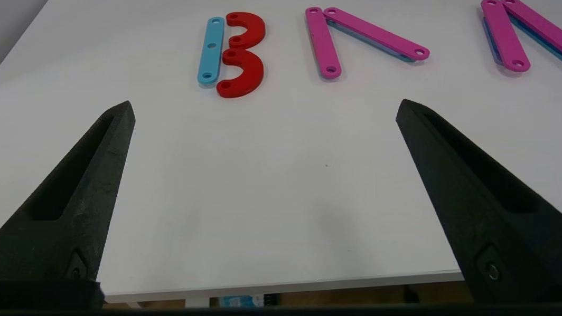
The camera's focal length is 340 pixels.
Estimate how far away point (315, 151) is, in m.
0.27
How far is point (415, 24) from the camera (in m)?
0.37
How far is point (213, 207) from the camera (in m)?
0.25
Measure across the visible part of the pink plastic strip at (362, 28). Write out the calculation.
Physical size ≈ 12.2 cm
Edge pixels: (324, 11), (427, 57)
Size in pixels = √((427 - 324)² + (57 - 11)²) = 113 px
